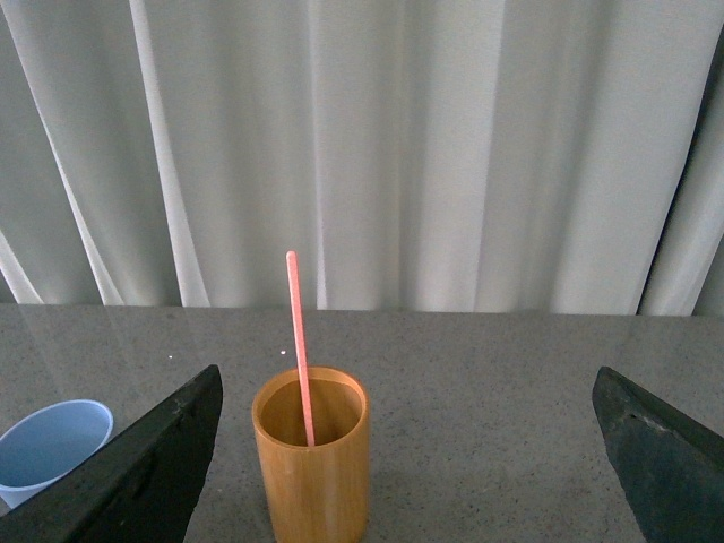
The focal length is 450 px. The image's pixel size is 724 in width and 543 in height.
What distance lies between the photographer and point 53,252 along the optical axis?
64.7 centimetres

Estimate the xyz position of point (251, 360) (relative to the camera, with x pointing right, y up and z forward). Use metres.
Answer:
(-0.137, -0.103, 0.556)

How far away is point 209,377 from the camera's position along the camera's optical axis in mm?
93

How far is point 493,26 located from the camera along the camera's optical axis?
17.90 inches

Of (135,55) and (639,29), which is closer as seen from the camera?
(639,29)

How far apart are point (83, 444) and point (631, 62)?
64.5cm

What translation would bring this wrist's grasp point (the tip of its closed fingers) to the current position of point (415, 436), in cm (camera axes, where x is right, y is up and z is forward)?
(4.5, -13.6, 34.9)

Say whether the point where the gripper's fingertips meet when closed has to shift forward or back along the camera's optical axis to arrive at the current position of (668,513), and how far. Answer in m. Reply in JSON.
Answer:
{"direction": "back", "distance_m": 0.022}

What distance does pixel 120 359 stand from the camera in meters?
0.56

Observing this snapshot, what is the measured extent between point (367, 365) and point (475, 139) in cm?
29.3

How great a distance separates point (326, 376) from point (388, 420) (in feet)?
0.51

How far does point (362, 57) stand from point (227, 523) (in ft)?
1.53

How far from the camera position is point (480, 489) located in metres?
0.40

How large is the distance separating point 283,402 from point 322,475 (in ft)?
0.23

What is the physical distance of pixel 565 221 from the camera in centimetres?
59.1

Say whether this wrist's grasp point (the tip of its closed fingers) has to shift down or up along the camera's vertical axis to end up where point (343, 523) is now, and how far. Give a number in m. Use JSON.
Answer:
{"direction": "down", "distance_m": 0.157}

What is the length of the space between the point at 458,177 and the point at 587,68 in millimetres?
181

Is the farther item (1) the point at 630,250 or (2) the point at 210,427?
(1) the point at 630,250

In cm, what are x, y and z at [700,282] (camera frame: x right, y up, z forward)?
(45.7, -0.7, 60.3)

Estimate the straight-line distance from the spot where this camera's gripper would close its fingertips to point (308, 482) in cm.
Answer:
22.8

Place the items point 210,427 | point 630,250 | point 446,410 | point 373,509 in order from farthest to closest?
point 630,250 > point 446,410 > point 373,509 > point 210,427

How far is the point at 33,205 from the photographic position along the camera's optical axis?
610 mm

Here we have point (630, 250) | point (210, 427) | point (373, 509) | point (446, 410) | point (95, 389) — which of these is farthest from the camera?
point (630, 250)

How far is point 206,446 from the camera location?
0.09 m

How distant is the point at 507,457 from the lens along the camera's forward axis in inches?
16.76

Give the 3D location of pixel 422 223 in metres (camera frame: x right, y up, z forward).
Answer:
(0.079, 0.071, 0.596)

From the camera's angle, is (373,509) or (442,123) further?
(442,123)
